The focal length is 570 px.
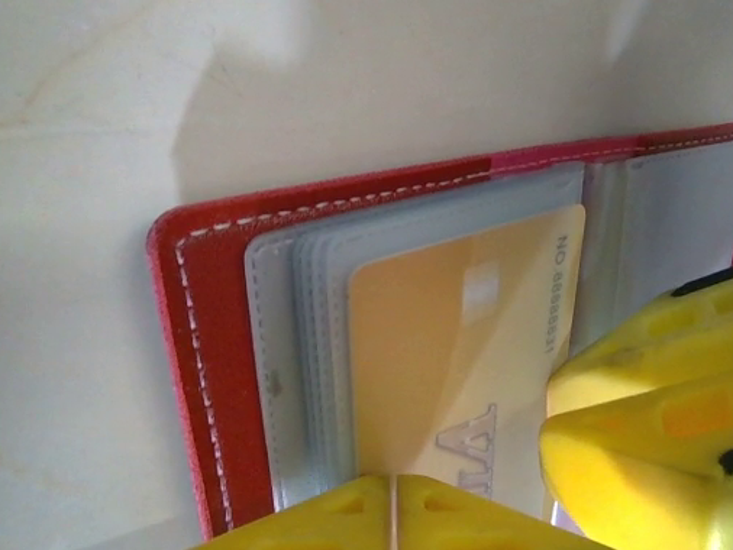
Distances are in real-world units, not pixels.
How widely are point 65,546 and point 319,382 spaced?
42mm

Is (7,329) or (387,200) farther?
(387,200)

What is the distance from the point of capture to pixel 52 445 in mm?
75

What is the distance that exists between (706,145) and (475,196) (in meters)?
0.080

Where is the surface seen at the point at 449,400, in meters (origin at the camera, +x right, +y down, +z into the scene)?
(0.015, 0.023, 0.104)

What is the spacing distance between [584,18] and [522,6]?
0.018 metres

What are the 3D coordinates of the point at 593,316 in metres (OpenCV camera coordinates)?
(0.053, 0.010, 0.130)

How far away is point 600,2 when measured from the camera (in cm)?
10.9

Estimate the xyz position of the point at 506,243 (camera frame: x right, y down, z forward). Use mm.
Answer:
(25, -6, 102)

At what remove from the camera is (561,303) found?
11.8cm

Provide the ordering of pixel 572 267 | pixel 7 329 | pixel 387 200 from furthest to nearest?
pixel 572 267, pixel 387 200, pixel 7 329

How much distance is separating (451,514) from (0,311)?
61 mm

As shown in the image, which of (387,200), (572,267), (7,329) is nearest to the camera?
(7,329)

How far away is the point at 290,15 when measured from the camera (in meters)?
0.076

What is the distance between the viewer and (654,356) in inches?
4.20

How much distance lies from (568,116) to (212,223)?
7.6 centimetres

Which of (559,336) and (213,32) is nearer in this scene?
(213,32)

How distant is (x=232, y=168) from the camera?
0.078 metres

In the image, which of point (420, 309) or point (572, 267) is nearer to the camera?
point (420, 309)

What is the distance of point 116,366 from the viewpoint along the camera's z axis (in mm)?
77

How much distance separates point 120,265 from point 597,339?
0.343ft

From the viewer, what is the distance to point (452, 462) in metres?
0.110

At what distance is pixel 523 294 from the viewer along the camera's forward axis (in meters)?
0.110
